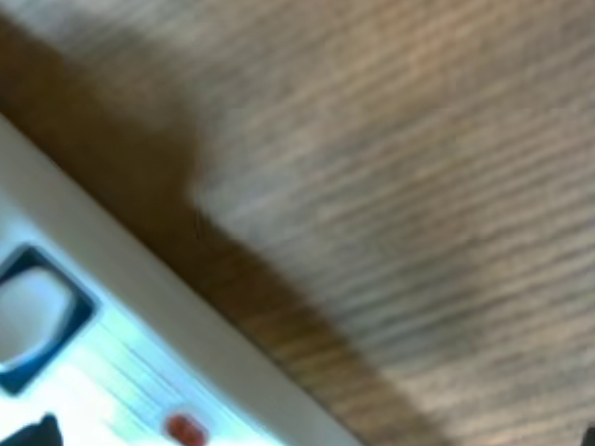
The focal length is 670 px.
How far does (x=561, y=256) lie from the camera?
0.344 feet

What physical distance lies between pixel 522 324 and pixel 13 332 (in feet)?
0.266

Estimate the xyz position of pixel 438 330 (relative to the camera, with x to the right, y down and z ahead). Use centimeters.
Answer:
(2.4, 1.8, 11.3)

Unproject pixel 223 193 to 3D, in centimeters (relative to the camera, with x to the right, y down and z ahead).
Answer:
(-1.2, -0.5, 11.1)

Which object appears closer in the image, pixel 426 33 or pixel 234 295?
pixel 426 33

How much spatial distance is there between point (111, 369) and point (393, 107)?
5.9cm

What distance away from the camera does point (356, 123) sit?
0.339 ft

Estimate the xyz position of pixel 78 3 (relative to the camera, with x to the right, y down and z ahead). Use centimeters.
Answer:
(-3.4, -3.4, 10.4)

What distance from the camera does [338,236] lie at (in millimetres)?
110

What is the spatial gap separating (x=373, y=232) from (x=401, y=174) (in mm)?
11

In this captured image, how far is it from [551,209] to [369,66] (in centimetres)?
3.6

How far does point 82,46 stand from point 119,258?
3.5cm

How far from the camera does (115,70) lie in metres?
0.107

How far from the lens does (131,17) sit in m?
0.103

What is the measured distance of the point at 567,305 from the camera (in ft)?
0.354

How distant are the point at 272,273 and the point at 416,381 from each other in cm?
3.2

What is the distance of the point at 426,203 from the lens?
0.347ft

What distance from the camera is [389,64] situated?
9.9 centimetres

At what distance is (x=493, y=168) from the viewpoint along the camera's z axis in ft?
0.334

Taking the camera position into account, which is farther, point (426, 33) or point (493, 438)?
point (493, 438)

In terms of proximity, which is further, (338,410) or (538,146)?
(338,410)
